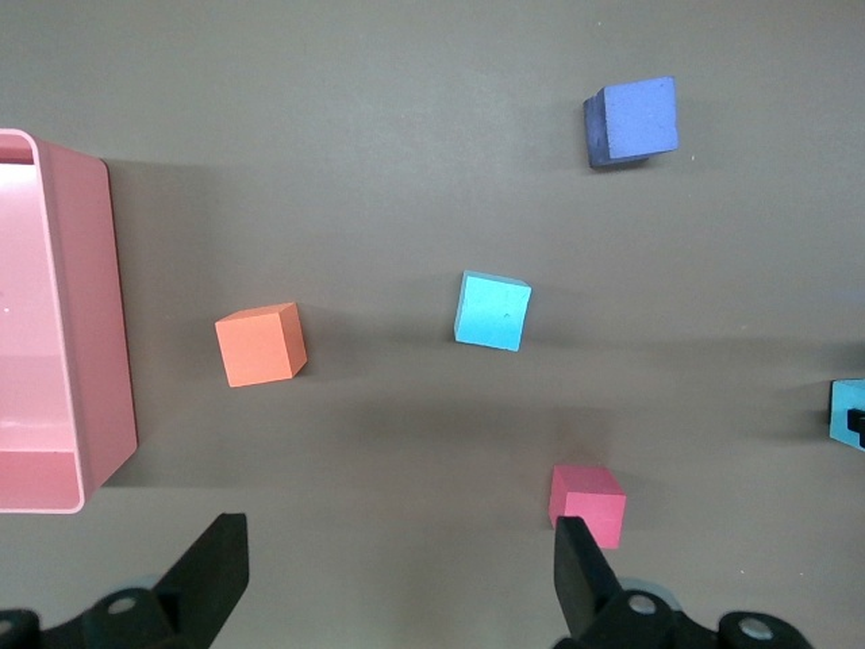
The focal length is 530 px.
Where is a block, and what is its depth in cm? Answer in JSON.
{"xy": [262, 348], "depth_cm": 47.1}
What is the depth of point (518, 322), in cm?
47.1
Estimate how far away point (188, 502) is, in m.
0.571
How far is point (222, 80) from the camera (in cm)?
48.1
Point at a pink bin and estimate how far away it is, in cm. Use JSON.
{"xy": [83, 392], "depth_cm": 45.2}
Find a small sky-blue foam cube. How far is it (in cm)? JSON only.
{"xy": [493, 303], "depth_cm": 46.6}
